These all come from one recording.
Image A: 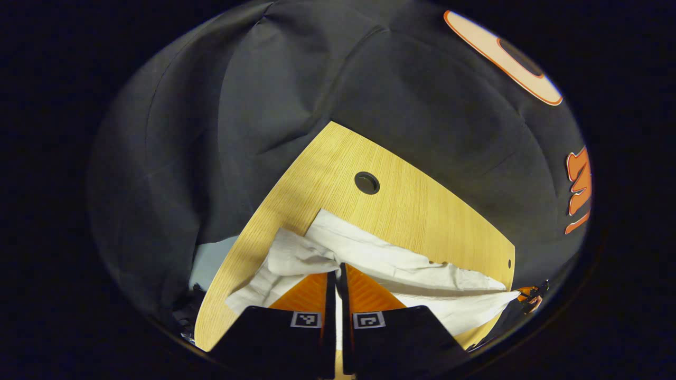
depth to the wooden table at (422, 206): 33cm.
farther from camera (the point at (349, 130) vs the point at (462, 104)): The point at (349, 130).
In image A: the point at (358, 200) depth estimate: 28cm.
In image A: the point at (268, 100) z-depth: 23cm.
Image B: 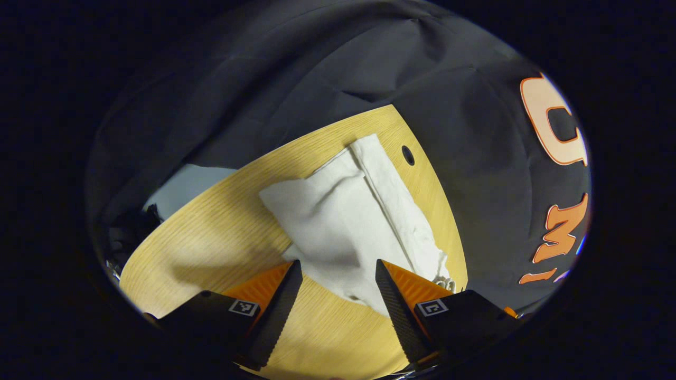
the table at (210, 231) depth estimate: 10cm.
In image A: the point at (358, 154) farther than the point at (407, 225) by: 5cm.
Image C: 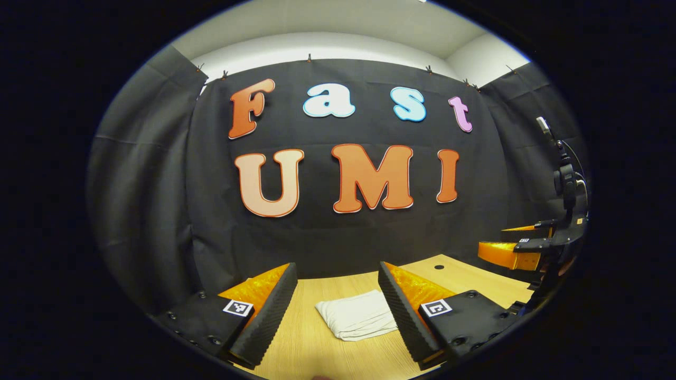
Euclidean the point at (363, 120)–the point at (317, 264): 62cm.
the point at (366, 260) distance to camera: 60cm.
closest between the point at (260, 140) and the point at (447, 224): The point at (260, 140).
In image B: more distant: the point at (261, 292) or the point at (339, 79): The point at (339, 79).
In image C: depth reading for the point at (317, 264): 58cm.
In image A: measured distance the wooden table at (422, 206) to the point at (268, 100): 38cm.
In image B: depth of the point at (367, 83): 32cm.
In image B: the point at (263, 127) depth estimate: 48cm.
